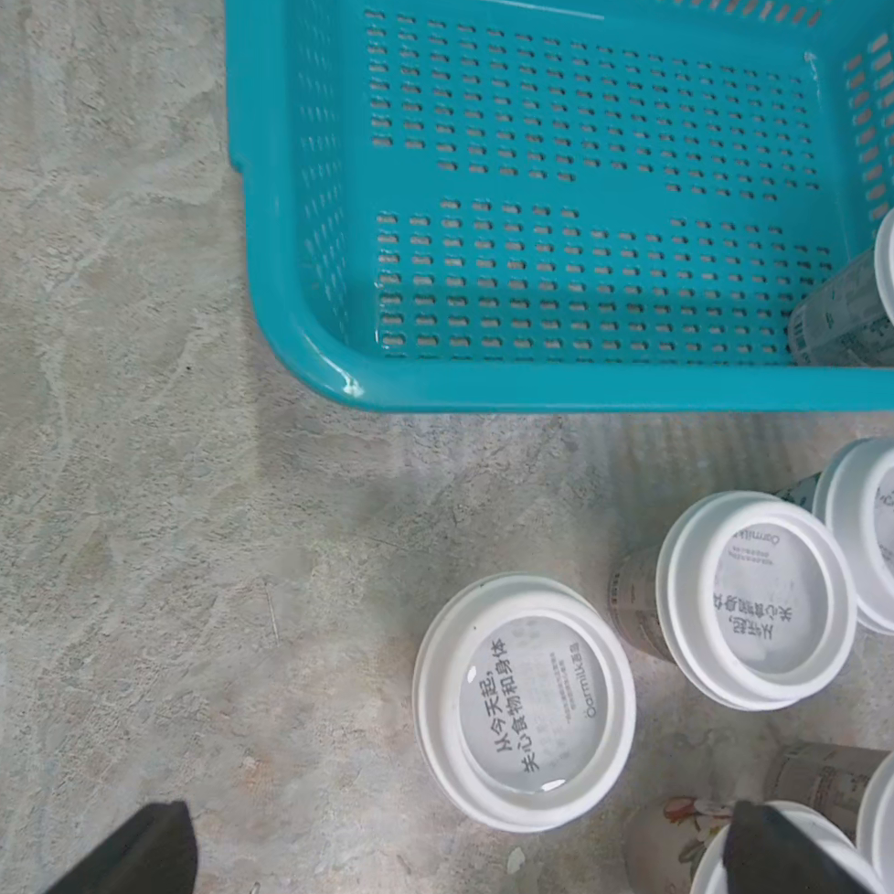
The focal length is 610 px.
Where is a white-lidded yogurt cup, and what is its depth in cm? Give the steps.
Pixel: (520, 665)
Edges: (414, 702), (634, 702)
Apparent span = 634 - 414 = 220 px
Physical span ≈ 6.8 cm
Depth = focal length · physical span / apparent span = 610 · 6.8 / 220 = 18.9 cm
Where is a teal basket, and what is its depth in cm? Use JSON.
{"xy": [581, 121], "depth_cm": 30.6}
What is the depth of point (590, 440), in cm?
28.2
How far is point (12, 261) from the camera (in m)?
0.24
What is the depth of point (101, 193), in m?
0.25
